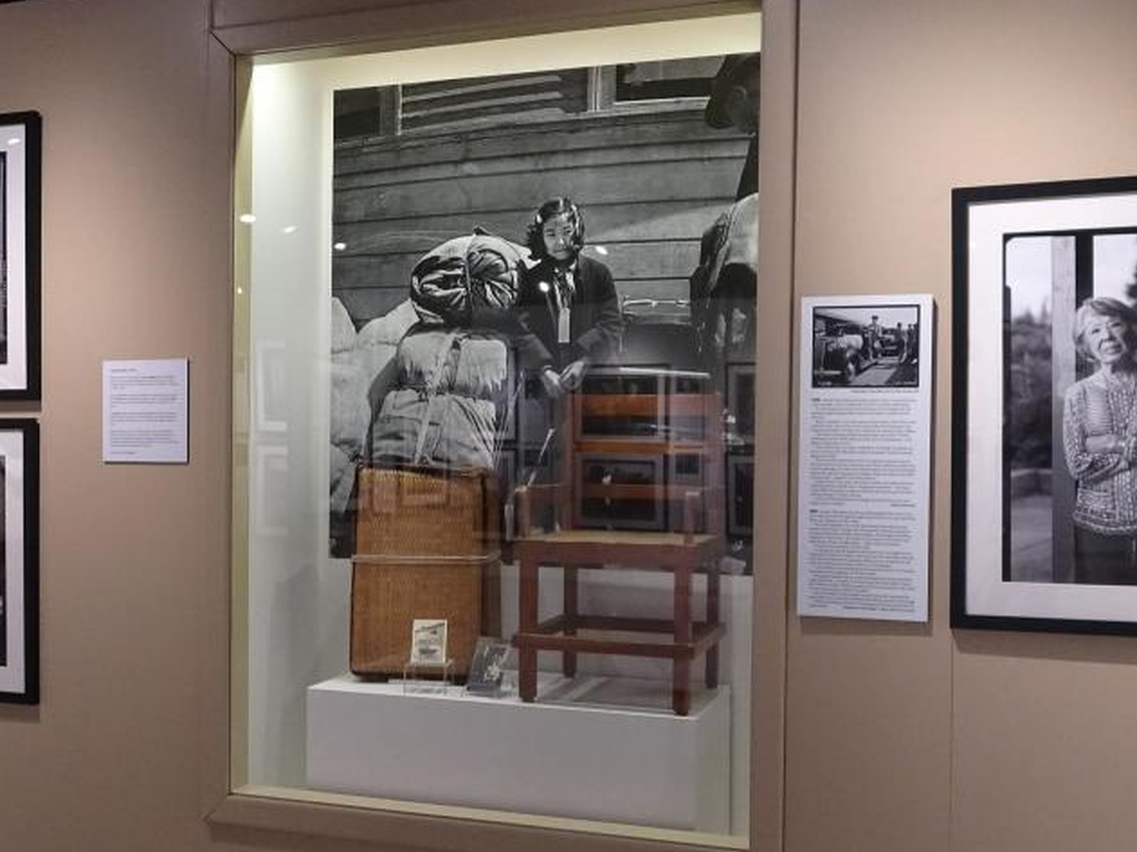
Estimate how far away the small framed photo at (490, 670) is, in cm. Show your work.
Edges: (499, 638), (482, 696)
True size ≈ 17.3 cm
Size in pixels = √((499 − 482)² + (696 − 638)²) = 60 px
Focal length ≈ 1300 px
Depth = focal length × true size ÷ size in pixels = 1300 × 17.3 ÷ 60 = 374.8 cm
